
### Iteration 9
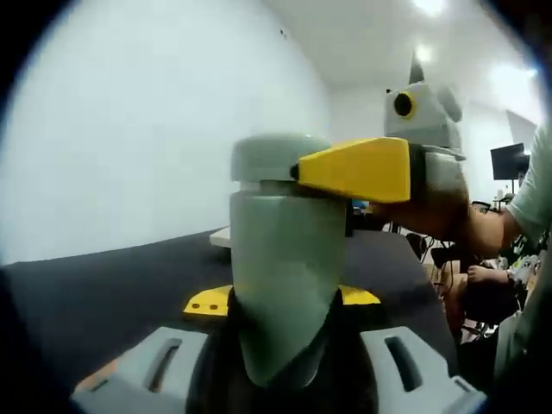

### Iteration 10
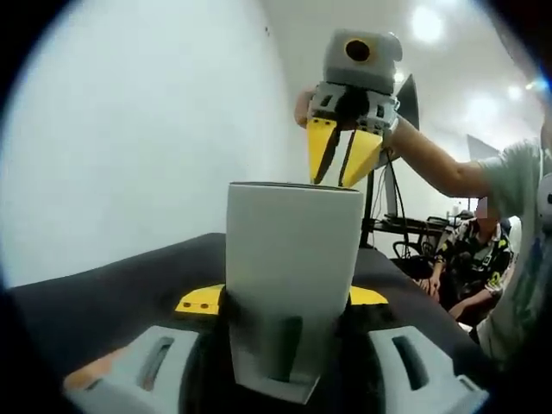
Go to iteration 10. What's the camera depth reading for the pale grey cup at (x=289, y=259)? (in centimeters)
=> About 8.2 centimeters from the camera.
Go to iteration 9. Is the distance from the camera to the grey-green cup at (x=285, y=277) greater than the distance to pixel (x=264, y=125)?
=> no
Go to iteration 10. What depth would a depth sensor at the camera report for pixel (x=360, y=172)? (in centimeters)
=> Maybe 11.3 centimeters.
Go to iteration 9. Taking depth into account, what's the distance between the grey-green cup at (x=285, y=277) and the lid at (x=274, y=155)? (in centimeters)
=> That's roughly 5.0 centimeters.
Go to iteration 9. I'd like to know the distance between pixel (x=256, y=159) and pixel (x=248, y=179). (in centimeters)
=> roughly 0.9 centimeters
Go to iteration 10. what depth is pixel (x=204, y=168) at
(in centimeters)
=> It's roughly 65.3 centimeters from the lens.
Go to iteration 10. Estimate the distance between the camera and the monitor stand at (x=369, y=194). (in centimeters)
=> Depth: 84.6 centimeters.
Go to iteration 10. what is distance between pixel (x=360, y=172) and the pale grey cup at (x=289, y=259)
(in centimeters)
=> That's roughly 7.5 centimeters.
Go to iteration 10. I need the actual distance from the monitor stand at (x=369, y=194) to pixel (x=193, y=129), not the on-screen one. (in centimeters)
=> Around 84.1 centimeters, point to point.
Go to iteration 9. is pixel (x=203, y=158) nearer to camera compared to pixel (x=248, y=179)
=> no
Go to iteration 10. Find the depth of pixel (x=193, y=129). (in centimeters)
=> Around 54.8 centimeters.
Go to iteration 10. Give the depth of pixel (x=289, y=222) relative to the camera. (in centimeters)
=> 8.1 centimeters, roughly.
